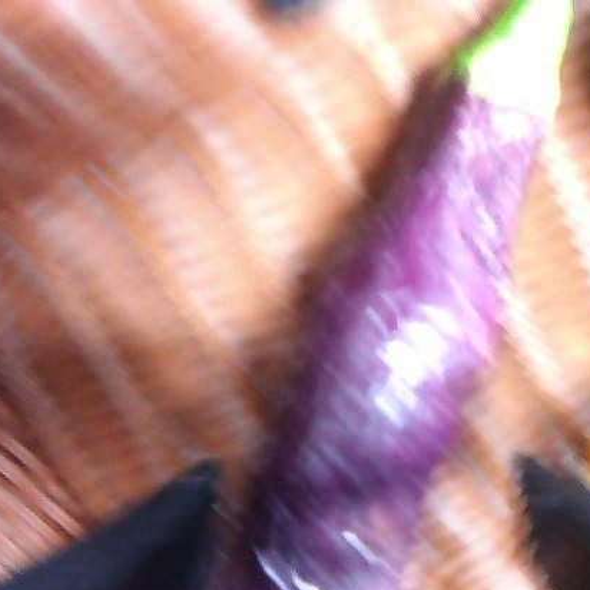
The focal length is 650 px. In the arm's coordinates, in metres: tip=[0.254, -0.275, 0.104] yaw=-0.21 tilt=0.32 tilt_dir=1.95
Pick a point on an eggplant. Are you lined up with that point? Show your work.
Eggplant: at (401, 360)
Where the gripper would land: (377, 462)
Error right in the picture: about 0.004 m
Error up in the picture: about 0.022 m
Picture right, in the arm's axes = (cos(yaw), sin(yaw)) = (cos(-0.21), sin(-0.21)) = (0.978, -0.208)
Picture up, in the arm's axes = (-sin(yaw), cos(yaw)) = (0.208, 0.978)
Move = error right * picture right + error up * picture up = 0.004 * (0.978, -0.208) + 0.022 * (0.208, 0.978) = (0.008, 0.021) m
New position = tip + move = (0.254, -0.275) + (0.008, 0.021) = (0.262, -0.254) m
Length of the move = sqrt(0.008^2 + 0.021^2) = 0.022 m
Lined up (within 0.02 m)? 0.022 >= 0.02, so no
